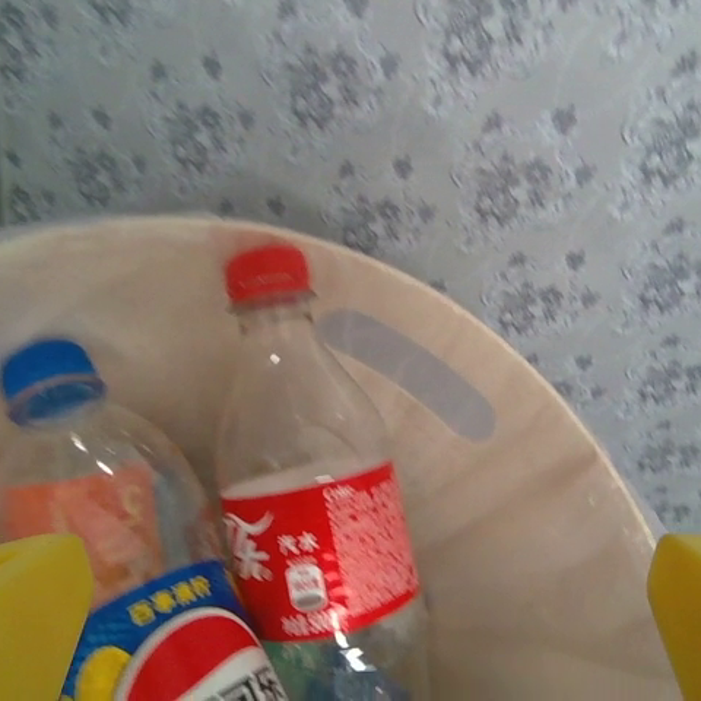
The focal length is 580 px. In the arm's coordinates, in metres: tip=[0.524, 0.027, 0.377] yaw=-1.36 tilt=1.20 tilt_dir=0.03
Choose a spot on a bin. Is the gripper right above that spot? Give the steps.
Bin: at (529, 482)
Where the gripper would land: (241, 672)
Error right in the image: about 0.110 m
Error up in the image: about 0.081 m
Image right, in the arm's axes = (cos(yaw), sin(yaw)) = (cos(-1.36), sin(-1.36)) = (0.209, -0.978)
Image up, in the arm's axes = (-sin(yaw), cos(yaw)) = (0.978, 0.209)
Move = error right * image right + error up * image up = 0.110 * (0.209, -0.978) + 0.081 * (0.978, 0.209) = (0.102, -0.091) m
Target = tip + move = (0.524, 0.027) + (0.102, -0.091) = (0.626, -0.064) m
Length of the move = sqrt(0.102^2 + (-0.091)^2) = 0.137 m
Lined up (within 0.02 m)? 0.137 >= 0.02, so no
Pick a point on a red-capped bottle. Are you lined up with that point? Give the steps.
Red-capped bottle: at (313, 548)
Where the gripper would land: (241, 672)
Error right in the image: about 0.016 m
Error up in the image: about 0.035 m
Image right, in the arm's axes = (cos(yaw), sin(yaw)) = (cos(-1.36), sin(-1.36)) = (0.209, -0.978)
Image up, in the arm's axes = (-sin(yaw), cos(yaw)) = (0.978, 0.209)
Move = error right * image right + error up * image up = 0.016 * (0.209, -0.978) + 0.035 * (0.978, 0.209) = (0.038, -0.008) m
Target = tip + move = (0.524, 0.027) + (0.038, -0.008) = (0.562, 0.019) m
Length of the move = sqrt(0.038^2 + (-0.008)^2) = 0.039 m
Lined up (within 0.02 m)? 0.039 >= 0.02, so no
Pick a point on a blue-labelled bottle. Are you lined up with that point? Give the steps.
Blue-labelled bottle: at (186, 650)
Where the gripper would land: (241, 672)
Error right in the image: about -0.015 m
Error up in the image: about 0.004 m
Image right, in the arm's axes = (cos(yaw), sin(yaw)) = (cos(-1.36), sin(-1.36)) = (0.209, -0.978)
Image up, in the arm's axes = (-sin(yaw), cos(yaw)) = (0.978, 0.209)
Move = error right * image right + error up * image up = -0.015 * (0.209, -0.978) + 0.004 * (0.978, 0.209) = (0.001, 0.016) m
Target = tip + move = (0.524, 0.027) + (0.001, 0.016) = (0.525, 0.043) m
Length of the move = sqrt(0.001^2 + 0.016^2) = 0.016 m
Lined up (within 0.02 m)? 0.016 < 0.02, so yes
